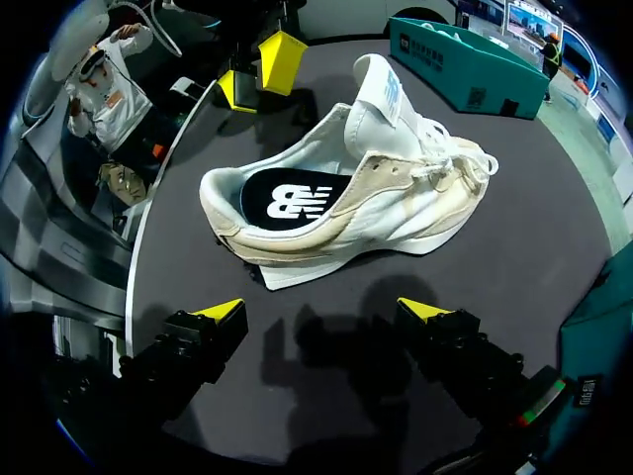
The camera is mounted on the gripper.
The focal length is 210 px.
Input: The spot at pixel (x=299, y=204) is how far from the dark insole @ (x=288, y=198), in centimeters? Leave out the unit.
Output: 1.0
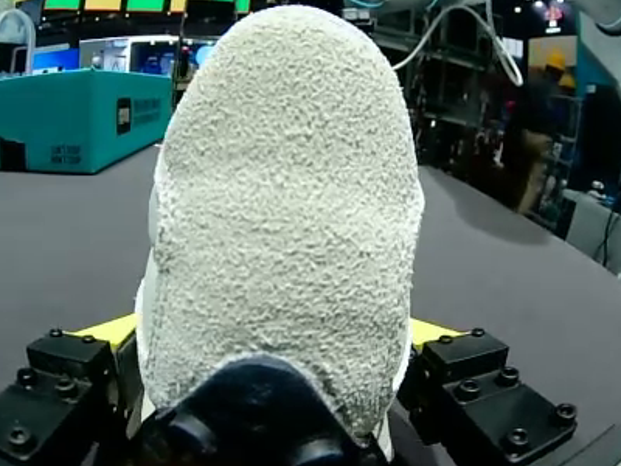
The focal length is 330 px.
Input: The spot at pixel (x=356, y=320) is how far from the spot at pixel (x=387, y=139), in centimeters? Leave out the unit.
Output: 3.8
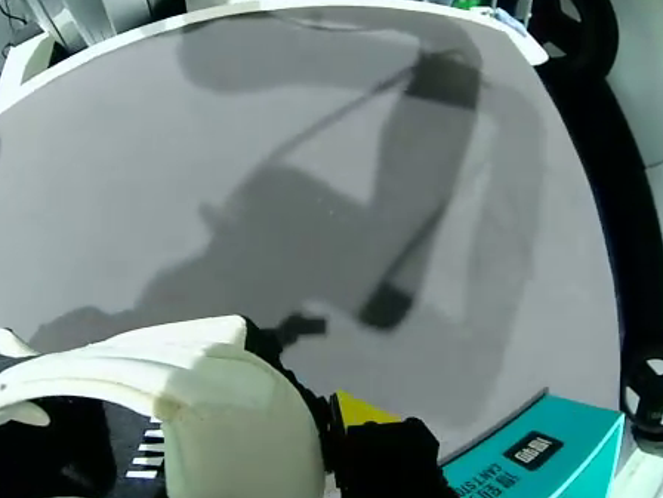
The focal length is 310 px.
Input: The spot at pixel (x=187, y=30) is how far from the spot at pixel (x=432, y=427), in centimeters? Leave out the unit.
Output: 57.0
